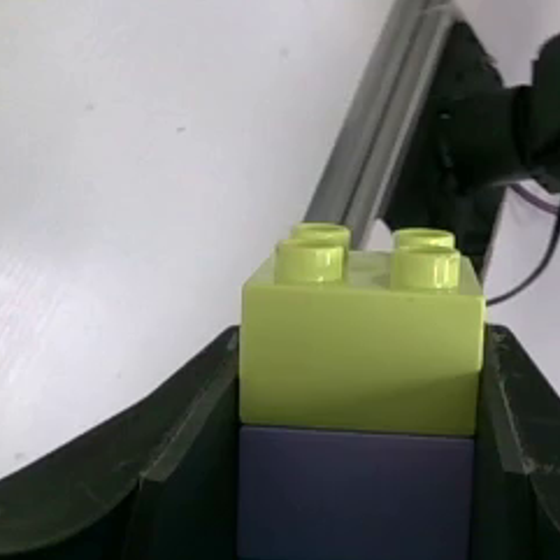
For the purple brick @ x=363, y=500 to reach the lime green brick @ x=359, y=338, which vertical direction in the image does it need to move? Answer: Up
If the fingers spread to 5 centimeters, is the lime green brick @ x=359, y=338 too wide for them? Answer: No
